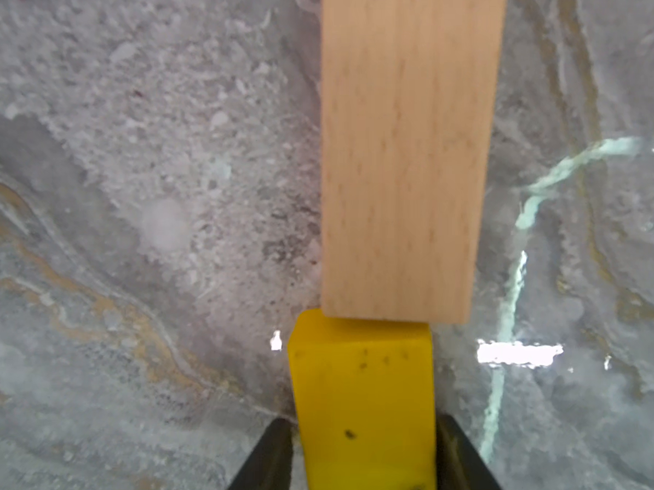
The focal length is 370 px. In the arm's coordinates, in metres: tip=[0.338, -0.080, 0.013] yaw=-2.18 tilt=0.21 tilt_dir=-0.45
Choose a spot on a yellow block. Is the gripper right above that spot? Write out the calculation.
Yellow block: pixel (365, 413)
Where the gripper would land: (363, 432)
Error right in the image ~ 0.000 m
Error up in the image ~ 0.017 m
Image right, in the arm's axes = (cos(yaw), sin(yaw)) = (cos(-2.18), sin(-2.18)) = (-0.572, -0.820)
Image up, in the arm's axes = (-sin(yaw), cos(yaw)) = (0.820, -0.572)
Move = error right * image right + error up * image up = 0.000 * (-0.572, -0.820) + 0.017 * (0.820, -0.572) = (0.014, -0.010) m
New position = tip + move = (0.338, -0.080) + (0.014, -0.010) = (0.352, -0.090) m
Distance to move = sqrt(0.014**2 + (-0.010)**2) = 0.017 m
Lined up (within 0.02 m)? 0.017 < 0.02, so yes
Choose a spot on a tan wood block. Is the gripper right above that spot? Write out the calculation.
Tan wood block: pixel (404, 101)
Where the gripper would land: (363, 432)
Error right in the image ~ 0.008 m
Error up in the image ~ 0.076 m
Image right, in the arm's axes = (cos(yaw), sin(yaw)) = (cos(-2.18), sin(-2.18)) = (-0.572, -0.820)
Image up, in the arm's axes = (-sin(yaw), cos(yaw)) = (0.820, -0.572)
Move = error right * image right + error up * image up = 0.008 * (-0.572, -0.820) + 0.076 * (0.820, -0.572) = (0.058, -0.050) m
New position = tip + move = (0.338, -0.080) + (0.058, -0.050) = (0.396, -0.130) m
Distance to move = sqrt(0.058**2 + (-0.050)**2) = 0.077 m
Lined up (within 0.02 m)? 0.077 >= 0.02, so no
